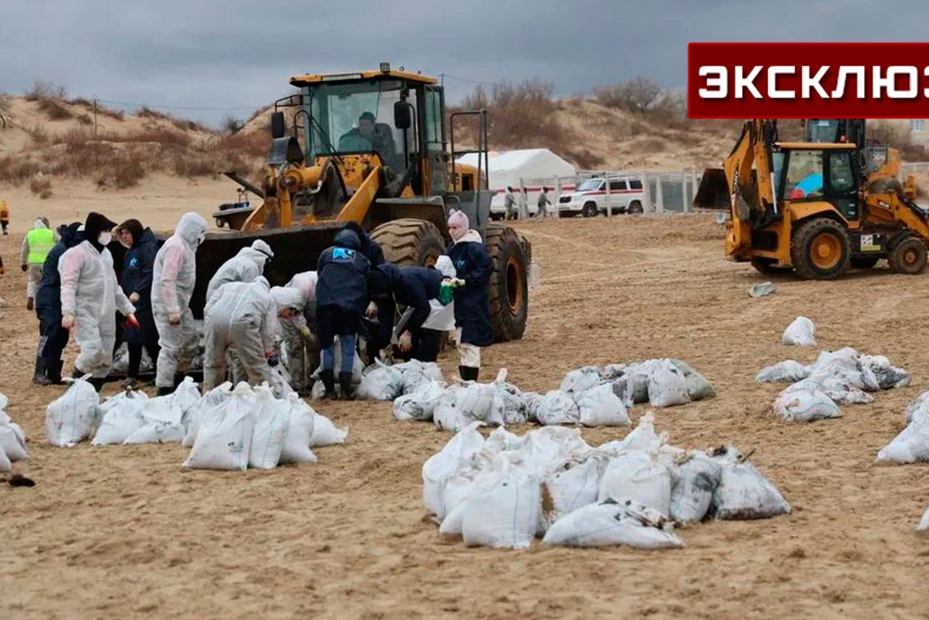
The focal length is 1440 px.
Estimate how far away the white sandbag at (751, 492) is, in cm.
639.1
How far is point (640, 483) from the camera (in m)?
6.148
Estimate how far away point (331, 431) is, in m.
8.672
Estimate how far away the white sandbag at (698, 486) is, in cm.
631.2
